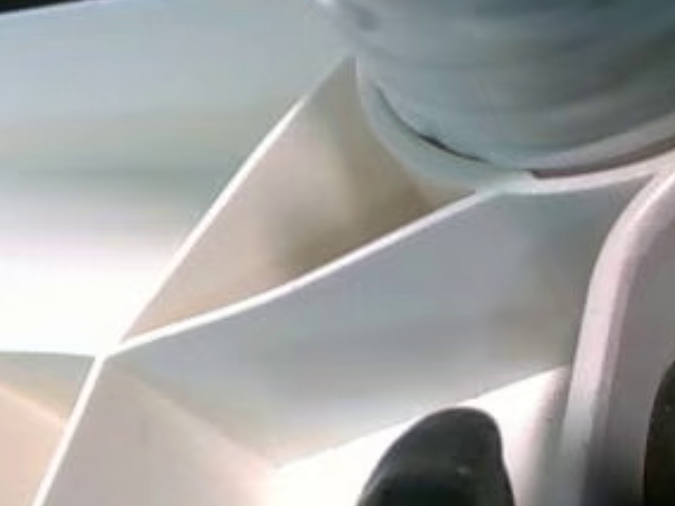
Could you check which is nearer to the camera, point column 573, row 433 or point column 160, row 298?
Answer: point column 573, row 433
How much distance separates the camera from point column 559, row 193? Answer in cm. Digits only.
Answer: 8.3
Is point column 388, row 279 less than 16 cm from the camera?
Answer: yes
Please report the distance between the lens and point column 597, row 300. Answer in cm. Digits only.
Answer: 8.7
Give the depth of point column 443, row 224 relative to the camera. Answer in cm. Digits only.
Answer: 8.9
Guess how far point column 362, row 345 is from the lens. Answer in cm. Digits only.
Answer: 10.7
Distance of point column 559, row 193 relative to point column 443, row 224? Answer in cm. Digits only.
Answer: 1.2
